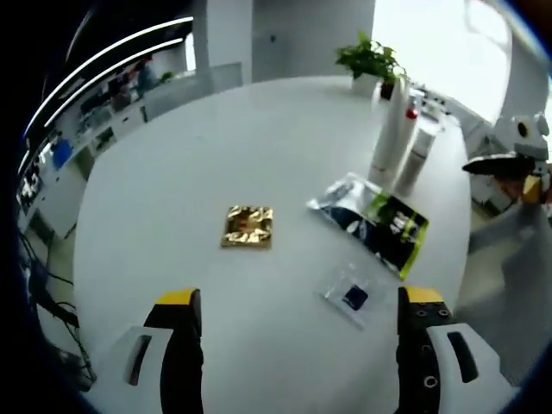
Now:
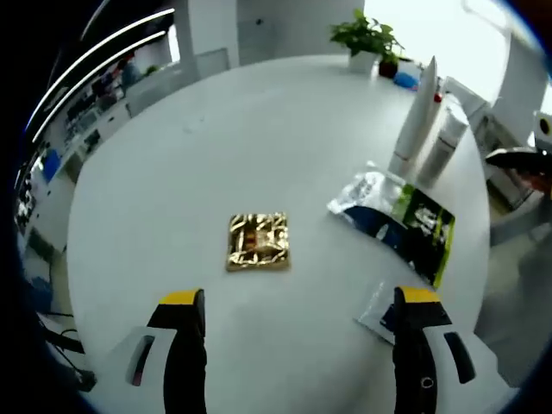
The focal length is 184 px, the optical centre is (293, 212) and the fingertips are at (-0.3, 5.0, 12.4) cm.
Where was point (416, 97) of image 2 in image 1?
[387, 113]
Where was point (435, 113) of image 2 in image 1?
[410, 128]
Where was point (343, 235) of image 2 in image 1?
[320, 226]
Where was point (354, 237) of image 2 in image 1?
[328, 229]
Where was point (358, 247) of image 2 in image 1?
[331, 237]
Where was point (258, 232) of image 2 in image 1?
[250, 219]
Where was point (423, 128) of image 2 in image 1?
[396, 141]
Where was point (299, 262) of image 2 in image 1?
[279, 243]
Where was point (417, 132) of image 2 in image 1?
[390, 145]
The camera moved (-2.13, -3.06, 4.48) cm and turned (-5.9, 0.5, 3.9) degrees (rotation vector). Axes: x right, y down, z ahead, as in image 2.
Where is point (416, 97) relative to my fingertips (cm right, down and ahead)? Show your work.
In image 1: (387, 113)
Lens distortion: too large to triangulate
Depth by eye ≈ 14.1 cm
Right of the camera ≈ 13.8 cm
Down from the camera ≈ -12.8 cm
From the fingertips = (right, down, depth) - fingertips = (13.8, -12.8, 14.1) - (-0.3, 5.0, 12.4) = (14.1, -17.8, 1.7) cm
Would closing now pinch that exact spot? no
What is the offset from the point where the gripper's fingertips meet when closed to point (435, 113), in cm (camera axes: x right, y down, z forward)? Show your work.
In image 1: (410, 128)
Lens distortion: too large to triangulate
Depth by eye ≈ 15.5 cm
Right of the camera ≈ 18.0 cm
Down from the camera ≈ -12.6 cm
From the fingertips = (right, down, depth) - fingertips = (18.0, -12.6, 15.5) - (-0.3, 5.0, 12.4) = (18.3, -17.6, 3.1) cm
Would closing now pinch that exact spot? no
